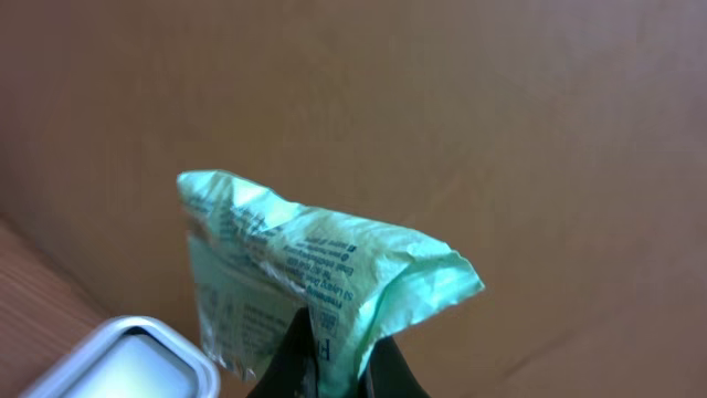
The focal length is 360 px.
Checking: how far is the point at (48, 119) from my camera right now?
I'd say 315 mm.
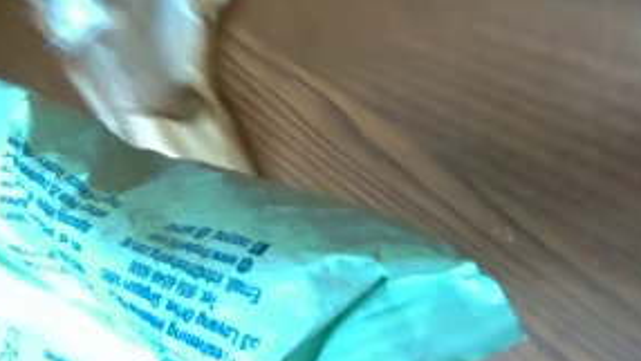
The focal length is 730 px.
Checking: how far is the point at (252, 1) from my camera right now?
I'd say 353 mm.
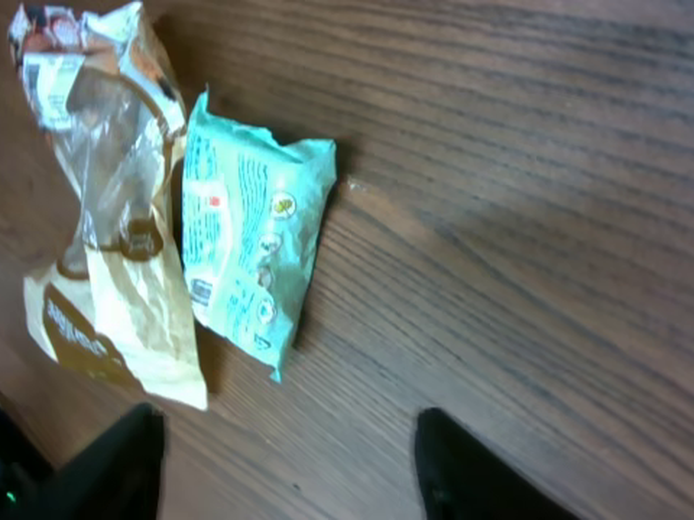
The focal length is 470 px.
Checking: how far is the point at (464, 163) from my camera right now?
I'd say 187 mm.
